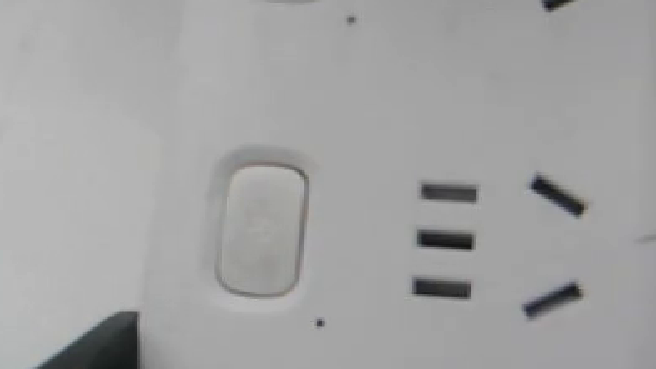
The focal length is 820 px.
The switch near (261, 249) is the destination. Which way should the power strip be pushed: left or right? left
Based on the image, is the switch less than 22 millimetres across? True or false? true
